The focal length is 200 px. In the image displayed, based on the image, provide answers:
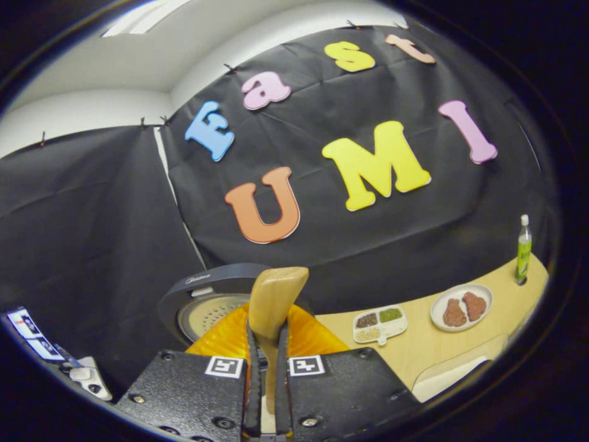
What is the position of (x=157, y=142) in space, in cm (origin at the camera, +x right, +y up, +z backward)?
(-82.2, 57.4, -92.0)

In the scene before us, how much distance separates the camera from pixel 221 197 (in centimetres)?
87.6

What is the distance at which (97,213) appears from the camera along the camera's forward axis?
586mm

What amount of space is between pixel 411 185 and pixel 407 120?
0.995 ft

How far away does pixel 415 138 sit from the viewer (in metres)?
0.61

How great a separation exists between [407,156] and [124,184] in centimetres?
131.5

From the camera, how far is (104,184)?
63.3cm

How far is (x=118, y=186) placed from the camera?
0.69m

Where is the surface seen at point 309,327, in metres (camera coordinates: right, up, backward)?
(0.011, -0.068, -0.098)

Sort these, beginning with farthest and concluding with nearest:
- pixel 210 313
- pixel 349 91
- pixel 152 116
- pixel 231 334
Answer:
pixel 152 116 > pixel 349 91 > pixel 210 313 > pixel 231 334

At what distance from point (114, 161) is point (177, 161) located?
0.39 metres

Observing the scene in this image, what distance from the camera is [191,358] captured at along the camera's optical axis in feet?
0.18

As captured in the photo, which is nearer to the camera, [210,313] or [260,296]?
[260,296]

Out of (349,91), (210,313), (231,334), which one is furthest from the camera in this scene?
(349,91)

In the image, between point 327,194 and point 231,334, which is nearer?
point 231,334

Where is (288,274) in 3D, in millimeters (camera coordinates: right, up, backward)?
(-3, -33, -104)

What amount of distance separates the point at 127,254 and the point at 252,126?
0.90 metres

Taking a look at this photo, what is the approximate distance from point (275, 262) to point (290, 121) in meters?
0.69

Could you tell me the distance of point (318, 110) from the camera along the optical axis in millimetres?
700

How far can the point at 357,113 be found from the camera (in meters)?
0.66

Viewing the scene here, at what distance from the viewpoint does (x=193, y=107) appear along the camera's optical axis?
0.84 metres

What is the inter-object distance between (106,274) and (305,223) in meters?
0.96
